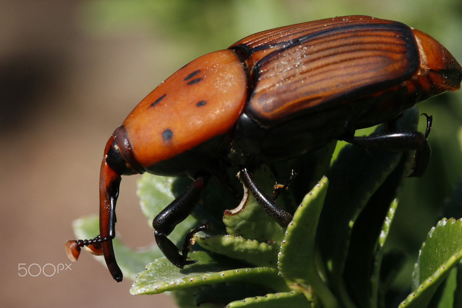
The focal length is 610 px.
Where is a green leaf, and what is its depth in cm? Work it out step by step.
Pixel: (352, 199)
Edges: (329, 281), (413, 107)
Span in pixels = sqrt((413 - 329)^2 + (281 - 107)^2) = 193 px
True span: about 1.4 cm
Distance from the camera = focal length * true span / span in pixels = 610 * 1.4 / 193 = 4.4 cm
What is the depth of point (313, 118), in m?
0.046
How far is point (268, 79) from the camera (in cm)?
4.7
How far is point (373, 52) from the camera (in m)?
0.047
